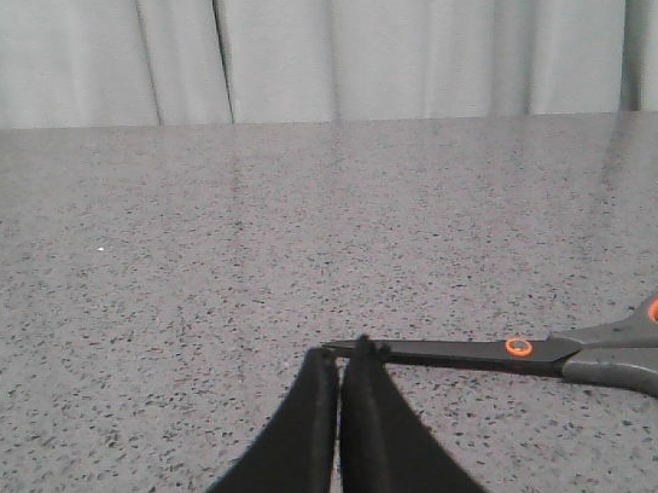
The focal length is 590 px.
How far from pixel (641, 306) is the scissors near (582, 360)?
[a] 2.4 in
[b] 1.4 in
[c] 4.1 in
[a]
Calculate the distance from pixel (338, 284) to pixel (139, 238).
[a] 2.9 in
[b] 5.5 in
[b]
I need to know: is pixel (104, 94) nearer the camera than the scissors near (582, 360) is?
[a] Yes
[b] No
[b]
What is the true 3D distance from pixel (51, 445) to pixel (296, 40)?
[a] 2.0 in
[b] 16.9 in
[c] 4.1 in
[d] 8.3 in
[b]
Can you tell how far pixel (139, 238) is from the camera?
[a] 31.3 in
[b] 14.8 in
[b]
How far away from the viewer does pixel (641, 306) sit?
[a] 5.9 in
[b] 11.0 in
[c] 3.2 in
[b]
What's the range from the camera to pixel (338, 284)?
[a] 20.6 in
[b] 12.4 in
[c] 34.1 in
[b]
